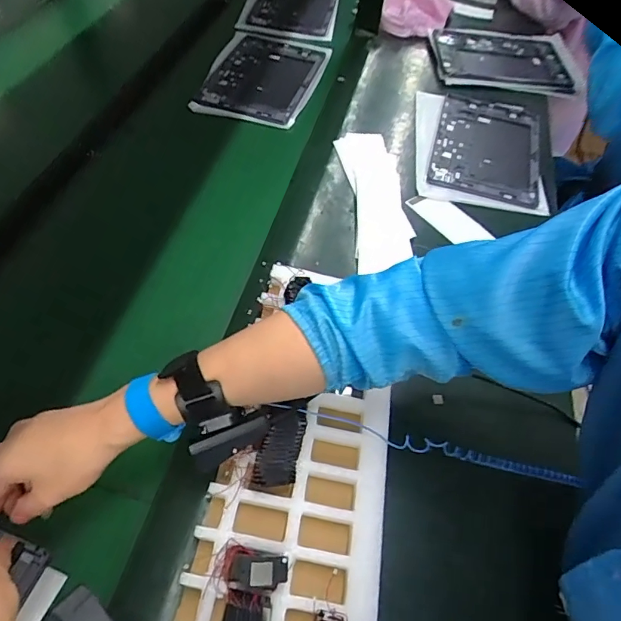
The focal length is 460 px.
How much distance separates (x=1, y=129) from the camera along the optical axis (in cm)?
127.0

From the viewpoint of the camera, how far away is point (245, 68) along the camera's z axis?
82.6 centimetres

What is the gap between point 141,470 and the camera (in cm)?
42.5

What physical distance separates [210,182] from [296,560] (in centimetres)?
69.4

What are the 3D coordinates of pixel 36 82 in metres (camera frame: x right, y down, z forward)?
(-0.734, -0.612, 1.222)

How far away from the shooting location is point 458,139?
0.743 m

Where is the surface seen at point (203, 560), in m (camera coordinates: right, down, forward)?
(-0.086, 0.202, 0.368)

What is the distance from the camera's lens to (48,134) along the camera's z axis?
4.369ft

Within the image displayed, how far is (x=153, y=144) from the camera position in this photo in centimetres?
82.3

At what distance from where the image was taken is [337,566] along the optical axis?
37.5cm

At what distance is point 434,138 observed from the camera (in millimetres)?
734

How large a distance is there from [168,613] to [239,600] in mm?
70

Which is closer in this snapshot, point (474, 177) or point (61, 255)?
point (474, 177)

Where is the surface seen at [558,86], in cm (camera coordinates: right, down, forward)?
(45.8, -41.3, 84.2)

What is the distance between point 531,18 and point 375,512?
1.125 meters

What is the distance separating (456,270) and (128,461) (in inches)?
13.16

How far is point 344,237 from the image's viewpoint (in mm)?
610

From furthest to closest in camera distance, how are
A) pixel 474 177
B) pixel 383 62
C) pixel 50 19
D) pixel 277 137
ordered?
1. pixel 50 19
2. pixel 383 62
3. pixel 277 137
4. pixel 474 177

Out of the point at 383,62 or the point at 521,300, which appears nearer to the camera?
the point at 521,300

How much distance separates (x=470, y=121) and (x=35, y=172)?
125.3cm

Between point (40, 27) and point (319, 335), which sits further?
point (40, 27)

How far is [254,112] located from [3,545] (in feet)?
2.145

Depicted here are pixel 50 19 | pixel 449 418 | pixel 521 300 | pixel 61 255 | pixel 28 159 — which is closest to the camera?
pixel 521 300
